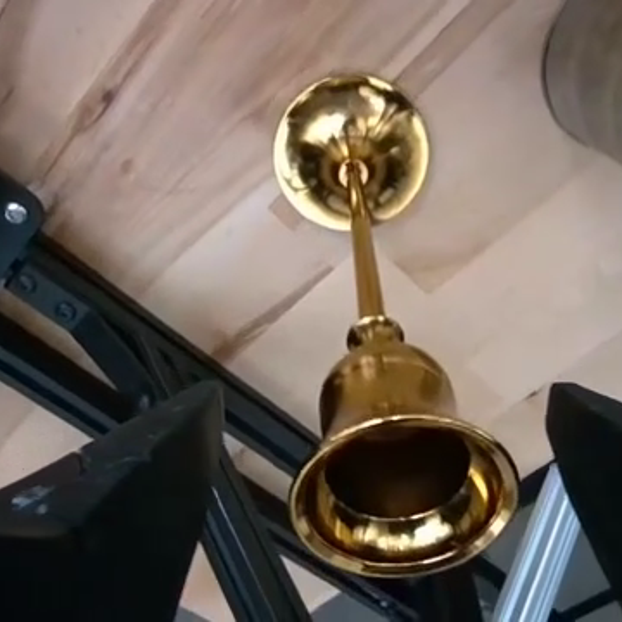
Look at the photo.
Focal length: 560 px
What's the distance from the claw tips to the brass candlestick holder at x=403, y=491, in mm? -> 22
